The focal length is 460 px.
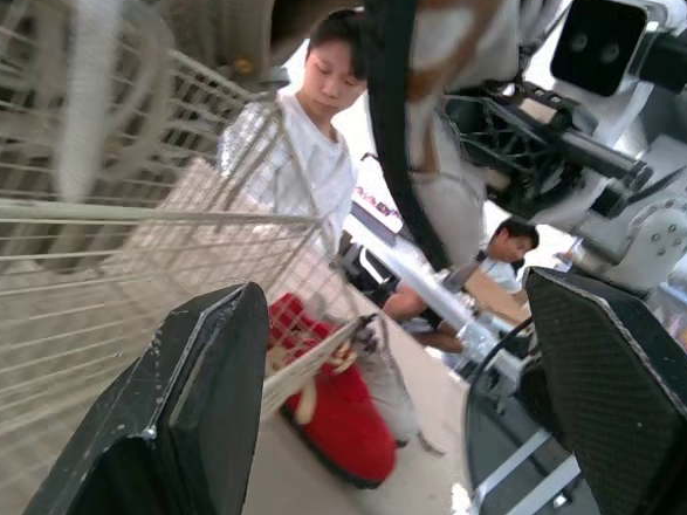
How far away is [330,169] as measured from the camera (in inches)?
45.63

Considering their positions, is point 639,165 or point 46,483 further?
point 639,165

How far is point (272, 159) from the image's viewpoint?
0.330 metres

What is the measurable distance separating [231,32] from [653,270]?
0.922ft

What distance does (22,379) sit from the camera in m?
0.248

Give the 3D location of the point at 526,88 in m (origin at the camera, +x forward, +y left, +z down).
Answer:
(0.210, -0.084, -0.078)

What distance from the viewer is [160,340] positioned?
69 millimetres

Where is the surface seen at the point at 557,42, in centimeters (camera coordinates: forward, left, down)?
(21.4, -10.1, -10.1)

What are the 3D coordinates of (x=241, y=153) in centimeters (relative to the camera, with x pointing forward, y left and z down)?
(32.9, 7.1, -7.3)

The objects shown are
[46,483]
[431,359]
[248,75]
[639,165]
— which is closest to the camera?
[46,483]

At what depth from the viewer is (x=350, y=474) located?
0.350 metres

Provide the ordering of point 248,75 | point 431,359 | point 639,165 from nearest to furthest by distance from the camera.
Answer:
point 639,165
point 248,75
point 431,359

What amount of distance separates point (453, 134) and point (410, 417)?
33.3 centimetres

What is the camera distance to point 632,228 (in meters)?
0.271

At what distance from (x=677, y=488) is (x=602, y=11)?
20.9 cm

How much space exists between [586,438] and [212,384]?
63mm

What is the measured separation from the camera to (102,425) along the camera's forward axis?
0.059 meters

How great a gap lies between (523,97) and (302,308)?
0.853 feet

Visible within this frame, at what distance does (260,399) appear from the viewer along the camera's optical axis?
0.091m

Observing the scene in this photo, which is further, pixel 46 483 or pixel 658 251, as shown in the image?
pixel 658 251

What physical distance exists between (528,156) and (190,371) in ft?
0.593

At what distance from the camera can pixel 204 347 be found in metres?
0.068

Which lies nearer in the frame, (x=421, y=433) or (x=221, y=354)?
(x=221, y=354)
